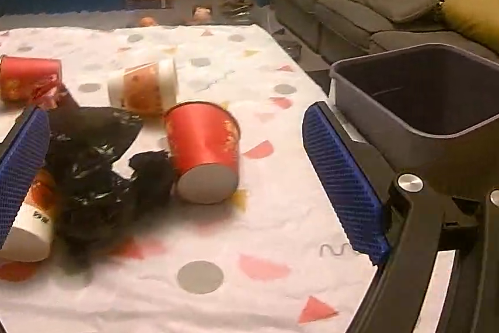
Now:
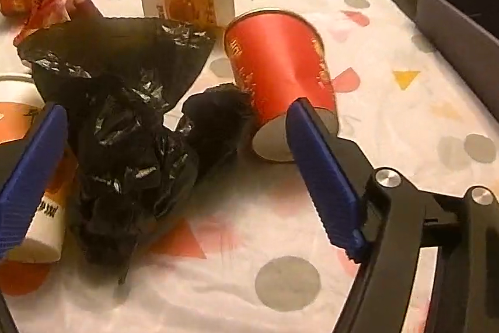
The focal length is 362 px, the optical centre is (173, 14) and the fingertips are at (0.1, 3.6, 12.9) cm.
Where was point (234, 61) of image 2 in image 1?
[168, 135]
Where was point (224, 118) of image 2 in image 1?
[156, 170]
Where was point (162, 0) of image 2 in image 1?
[123, 94]
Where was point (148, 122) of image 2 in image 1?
[104, 166]
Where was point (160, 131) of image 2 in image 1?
[111, 173]
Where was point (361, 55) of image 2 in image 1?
[278, 131]
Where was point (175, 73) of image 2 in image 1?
[121, 140]
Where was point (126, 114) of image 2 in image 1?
[91, 161]
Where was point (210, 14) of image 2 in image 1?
[158, 104]
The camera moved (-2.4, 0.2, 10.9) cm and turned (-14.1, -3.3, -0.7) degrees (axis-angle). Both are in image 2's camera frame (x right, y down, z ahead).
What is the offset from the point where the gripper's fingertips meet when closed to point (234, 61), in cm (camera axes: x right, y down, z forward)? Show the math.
In image 1: (168, 135)
Lens distortion: small
Without the rotation = (168, 135) rotated by (14.1, 3.3, 0.7) degrees = (188, 42)
Disparity in x = 188 - 234 = -46 px
Pixels from centre = 188 - 173 = 15 px
Depth = (focal length × move right - pixels from centre × move ahead) / disparity = (362 × (-2.4) - 15 × 10.9) / (-46) = (-868.8 - 163.5) / (-46) = -1032.3 / (-46) = 22.4 cm
Right of the camera = (x - centre x) × depth / focal length = (234 - 173) × 22.4 / 362 = 3.8 cm
Down from the camera = (y - centre y) × depth / focal length = (61 - 14) × 22.4 / 362 = 2.9 cm
From the fingertips = (right, down, depth) - fingertips = (3.8, 2.9, 22.4) - (0.1, 3.6, 12.9) = (3.7, -0.7, 9.5) cm
Between the fingers? no
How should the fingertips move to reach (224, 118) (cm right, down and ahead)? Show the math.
In image 1: (156, 170)
Lens distortion: too large to triangulate
Depth by eye ≈ 16.1 cm
Right of the camera ≈ 2.4 cm
Down from the camera ≈ 4.8 cm
From the fingertips = (right, down, depth) - fingertips = (2.4, 4.8, 16.1) - (0.1, 3.6, 12.9) = (2.3, 1.2, 3.2) cm
Between the fingers? no
